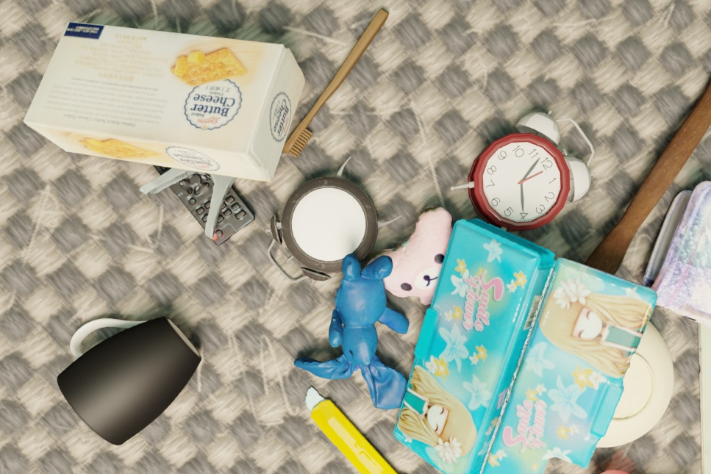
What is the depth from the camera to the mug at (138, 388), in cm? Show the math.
Opposite edges: (77, 415), (172, 321)
True size parallel to the image plane ≈ 12.2 cm
Size in pixels = √((172 − 77)² + (415 − 321)²) = 134 px
Focal length ≈ 670 px
Depth = focal length × true size / size in pixels = 670 × 12.2 / 134 = 61.0 cm
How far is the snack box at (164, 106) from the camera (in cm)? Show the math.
Opposite edges: (41, 78), (293, 117)
True size parallel to the image plane ≈ 21.7 cm
Size in pixels = √((293 − 41)² + (117 − 78)²) = 255 px
Depth = focal length × true size / size in pixels = 670 × 21.7 / 255 = 57.0 cm
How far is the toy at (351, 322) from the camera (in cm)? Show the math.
Opposite edges: (382, 255), (382, 409)
True size parallel to the image plane ≈ 14.1 cm
Size in pixels = 409 − 255 = 154 px
Depth = focal length × true size / size in pixels = 670 × 14.1 / 154 = 61.3 cm
